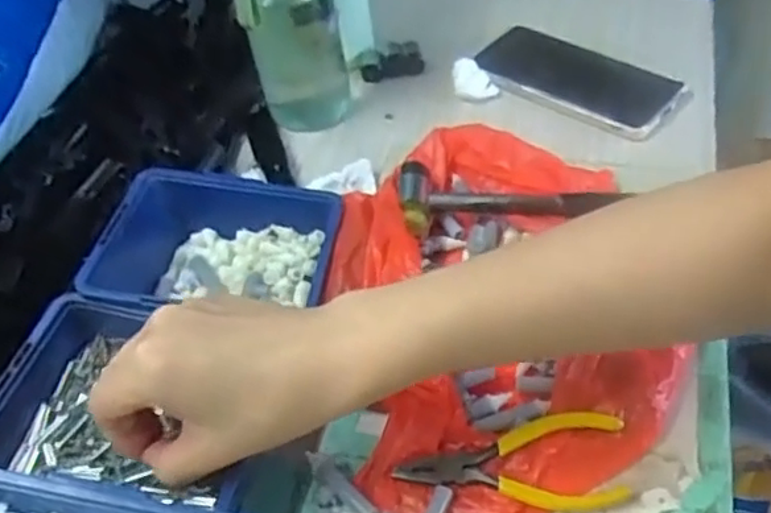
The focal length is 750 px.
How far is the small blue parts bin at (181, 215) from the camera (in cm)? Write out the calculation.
Opposite edges: (103, 231), (331, 257)
True size ≈ 13.4 cm
Apparent size = √((331 - 103)² + (257 - 231)²) = 229 px
Distance from the camera = focal length · true size / apparent size = 750 · 13.4 / 229 = 43.9 cm
